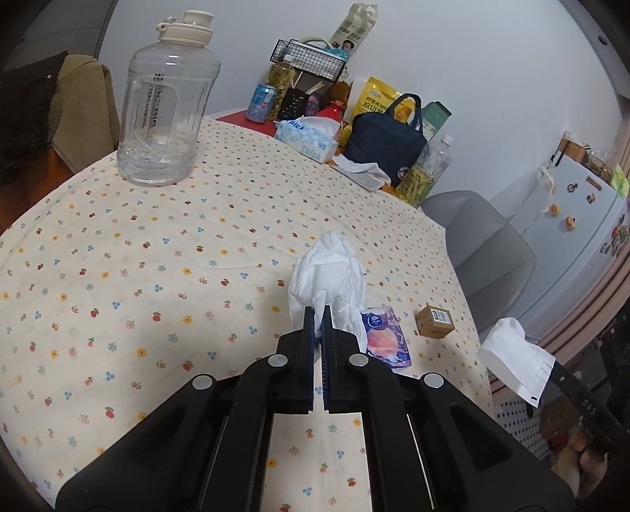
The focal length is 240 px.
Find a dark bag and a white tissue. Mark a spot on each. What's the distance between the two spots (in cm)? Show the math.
Dark bag: at (386, 141), depth: about 62.4 cm
White tissue: at (329, 274), depth: about 13.5 cm
Gap across the image: about 38.6 cm
Depth gap = 62.4 - 13.5 = 48.9 cm
Distance = sqrt(gap across the image^2 + depth gap^2) = sqrt(38.6^2 + 48.9^2) = 62.3 cm
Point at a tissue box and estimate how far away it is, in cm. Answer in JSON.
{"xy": [305, 139], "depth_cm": 51.5}
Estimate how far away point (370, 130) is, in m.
0.621
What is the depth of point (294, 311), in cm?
13.4
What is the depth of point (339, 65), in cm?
65.5
